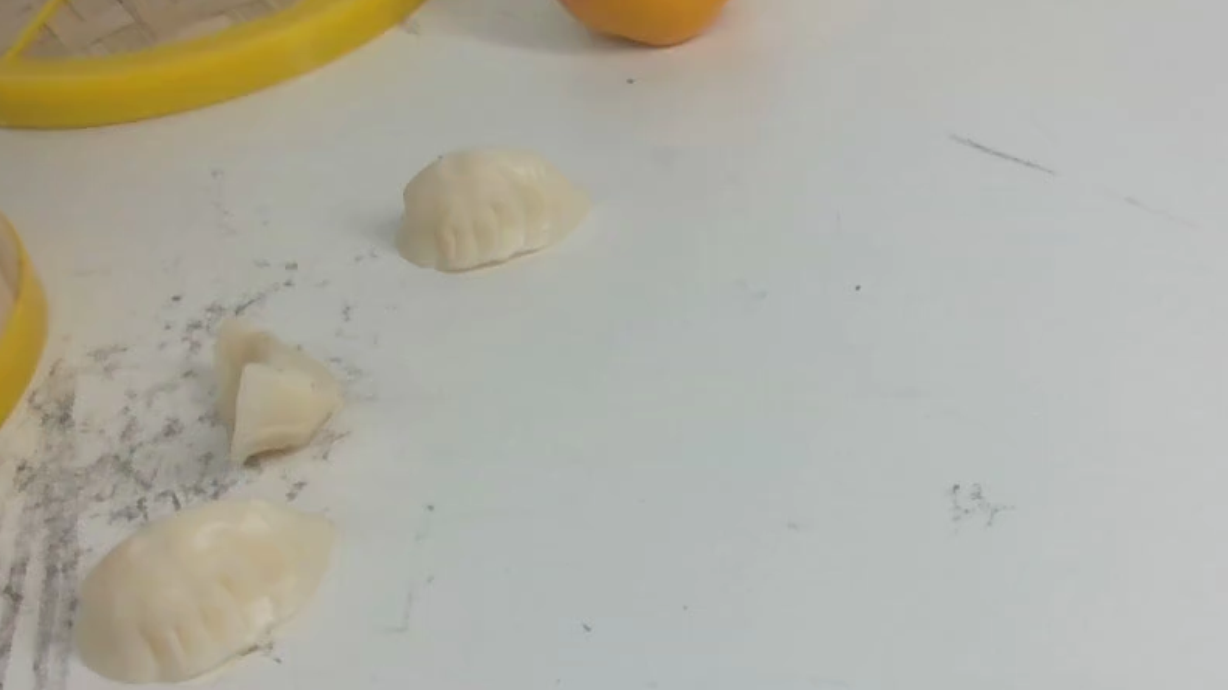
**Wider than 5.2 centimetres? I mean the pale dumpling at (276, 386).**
No

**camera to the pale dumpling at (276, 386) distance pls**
327 millimetres

